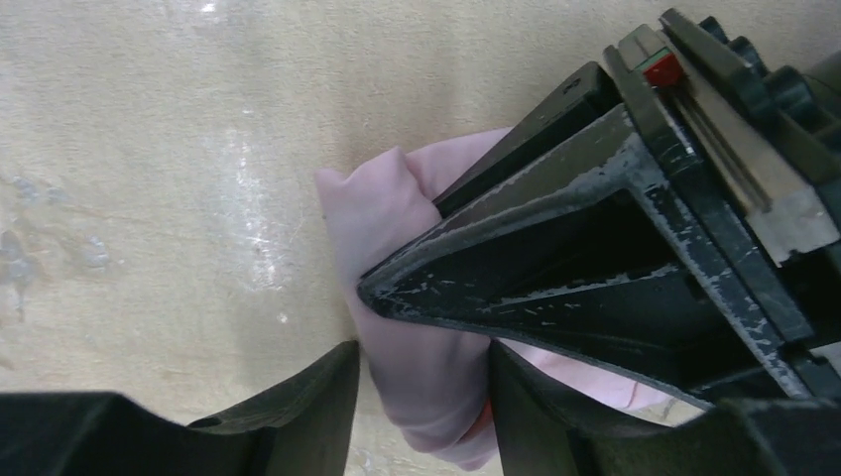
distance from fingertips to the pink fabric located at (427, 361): 0.02 m
